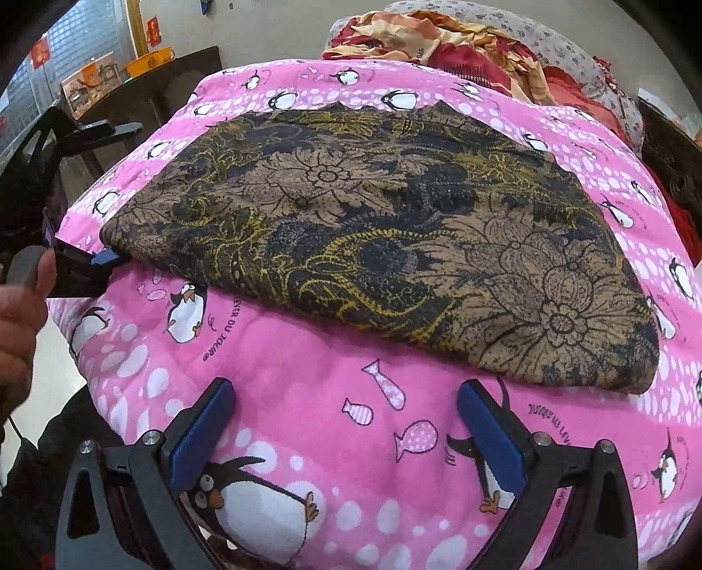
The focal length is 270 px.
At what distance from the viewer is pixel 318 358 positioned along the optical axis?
12.2 centimetres

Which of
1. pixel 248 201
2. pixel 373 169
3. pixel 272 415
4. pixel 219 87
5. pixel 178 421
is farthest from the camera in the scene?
pixel 219 87

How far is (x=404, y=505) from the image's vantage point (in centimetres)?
8.2

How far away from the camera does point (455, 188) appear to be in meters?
0.167

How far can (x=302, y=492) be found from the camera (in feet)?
0.273

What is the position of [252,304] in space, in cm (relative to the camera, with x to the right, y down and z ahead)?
(-5.0, 0.1, 13.8)

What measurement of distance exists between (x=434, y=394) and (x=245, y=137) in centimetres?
32.9

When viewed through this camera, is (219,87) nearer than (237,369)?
No

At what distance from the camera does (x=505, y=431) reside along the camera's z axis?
6.9 cm

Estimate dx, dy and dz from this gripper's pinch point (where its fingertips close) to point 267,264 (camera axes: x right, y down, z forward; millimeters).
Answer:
(-42, -56, 7)

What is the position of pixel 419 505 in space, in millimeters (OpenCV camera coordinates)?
(29, 81, 82)

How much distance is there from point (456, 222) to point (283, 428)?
0.477 ft

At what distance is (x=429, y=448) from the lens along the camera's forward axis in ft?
0.312

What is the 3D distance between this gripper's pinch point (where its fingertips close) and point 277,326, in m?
0.043

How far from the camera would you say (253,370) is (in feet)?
0.383

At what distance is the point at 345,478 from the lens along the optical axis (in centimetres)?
8.8

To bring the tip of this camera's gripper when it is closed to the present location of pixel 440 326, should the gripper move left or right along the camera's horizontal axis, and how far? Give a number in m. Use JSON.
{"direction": "right", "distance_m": 0.039}

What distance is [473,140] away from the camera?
226mm

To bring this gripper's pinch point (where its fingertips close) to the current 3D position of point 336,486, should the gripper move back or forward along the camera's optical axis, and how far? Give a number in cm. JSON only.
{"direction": "back", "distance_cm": 4.3}

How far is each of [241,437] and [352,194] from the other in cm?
15.0

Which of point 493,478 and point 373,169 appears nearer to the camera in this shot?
point 493,478

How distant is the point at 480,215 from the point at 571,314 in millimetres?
84

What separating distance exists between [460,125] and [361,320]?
0.862 feet

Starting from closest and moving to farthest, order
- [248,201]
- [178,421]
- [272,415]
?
[178,421] < [272,415] < [248,201]

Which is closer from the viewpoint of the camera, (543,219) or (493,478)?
(493,478)

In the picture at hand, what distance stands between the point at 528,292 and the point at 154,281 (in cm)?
24.7

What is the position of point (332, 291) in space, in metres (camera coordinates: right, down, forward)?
(-0.006, -0.005, 0.120)
